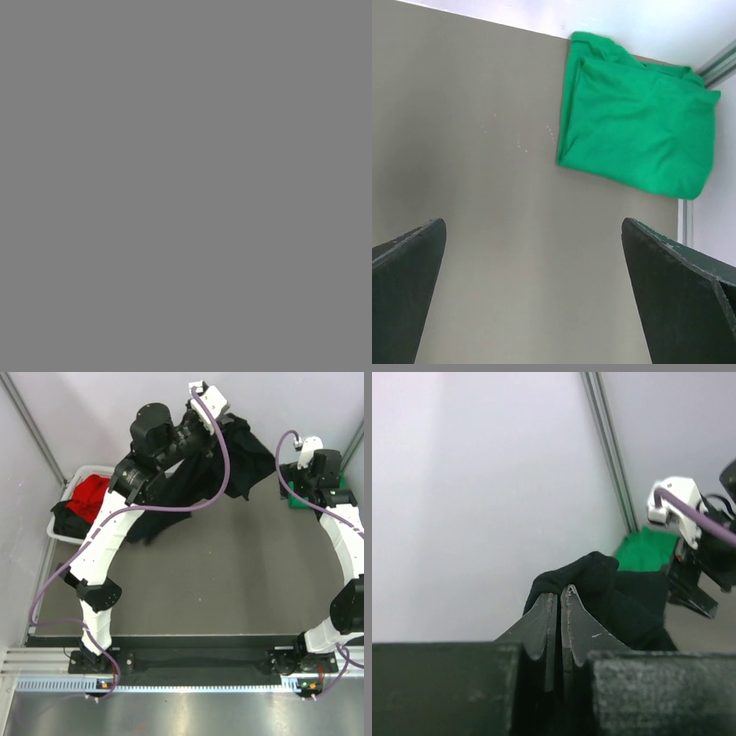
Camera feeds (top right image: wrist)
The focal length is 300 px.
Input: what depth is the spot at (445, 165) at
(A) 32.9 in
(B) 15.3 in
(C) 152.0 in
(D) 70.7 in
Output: B
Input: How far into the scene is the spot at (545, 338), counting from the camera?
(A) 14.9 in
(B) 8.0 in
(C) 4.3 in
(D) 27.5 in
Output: A
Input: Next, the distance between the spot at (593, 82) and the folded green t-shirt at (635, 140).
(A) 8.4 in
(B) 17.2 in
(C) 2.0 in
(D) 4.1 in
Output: D
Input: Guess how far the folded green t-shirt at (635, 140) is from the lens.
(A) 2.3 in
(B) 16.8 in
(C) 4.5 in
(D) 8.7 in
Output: B
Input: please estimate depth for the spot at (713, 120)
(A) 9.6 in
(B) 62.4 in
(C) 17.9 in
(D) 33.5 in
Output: C
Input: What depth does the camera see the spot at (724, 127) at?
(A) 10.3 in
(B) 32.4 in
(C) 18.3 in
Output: C
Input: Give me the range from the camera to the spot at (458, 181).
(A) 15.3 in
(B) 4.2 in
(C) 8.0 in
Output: A
